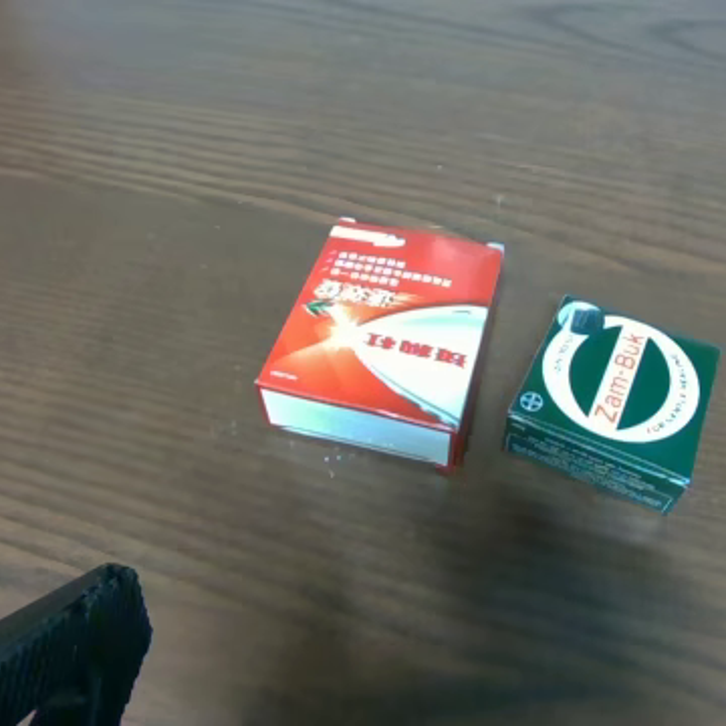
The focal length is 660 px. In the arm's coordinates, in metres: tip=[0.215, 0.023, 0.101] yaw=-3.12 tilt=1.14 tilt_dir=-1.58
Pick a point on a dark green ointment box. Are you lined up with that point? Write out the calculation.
Dark green ointment box: pixel (612, 396)
Where the gripper would land, going straight down: below the image
Offset right in the image ≈ 0.065 m
Offset up in the image ≈ 0.101 m
Image right, in the arm's axes = (cos(yaw), sin(yaw)) = (cos(-3.12), sin(-3.12)) = (-1.000, -0.022)
Image up, in the arm's axes = (-sin(yaw), cos(yaw)) = (0.022, -1.000)
Move = offset right * image right + offset up * image up = 0.065 * (-1.000, -0.022) + 0.101 * (0.022, -1.000) = (-0.063, -0.102) m
New position = tip + move = (0.215, 0.023) + (-0.063, -0.102) = (0.152, -0.079) m
Length of the move = sqrt((-0.063)^2 + (-0.102)^2) = 0.120 m
Lined up (within 0.02 m)? 0.120 >= 0.02, so no
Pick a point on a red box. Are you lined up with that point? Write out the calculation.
Red box: pixel (366, 380)
Where the gripper would land, going straight down: below the image
Offset right in the image ≈ -0.020 m
Offset up in the image ≈ 0.102 m
Image right, in the arm's axes = (cos(yaw), sin(yaw)) = (cos(-3.12), sin(-3.12)) = (-1.000, -0.022)
Image up, in the arm's axes = (-sin(yaw), cos(yaw)) = (0.022, -1.000)
Move = offset right * image right + offset up * image up = -0.020 * (-1.000, -0.022) + 0.102 * (0.022, -1.000) = (0.022, -0.102) m
New position = tip + move = (0.215, 0.023) + (0.022, -0.102) = (0.237, -0.079) m
Length of the move = sqrt(0.022^2 + (-0.102)^2) = 0.104 m
Lined up (within 0.02 m)? 0.104 >= 0.02, so no
